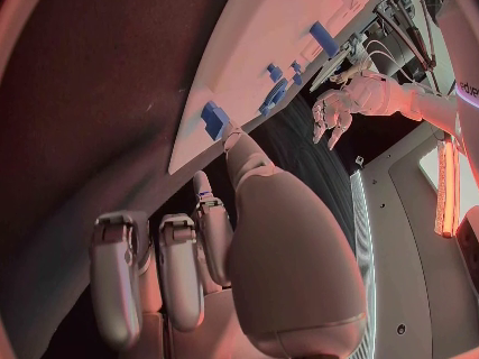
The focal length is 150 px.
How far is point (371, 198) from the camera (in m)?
1.978
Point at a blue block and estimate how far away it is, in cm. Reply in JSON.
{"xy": [215, 120], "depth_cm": 12.8}
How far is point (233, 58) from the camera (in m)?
0.084
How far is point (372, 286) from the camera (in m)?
1.182
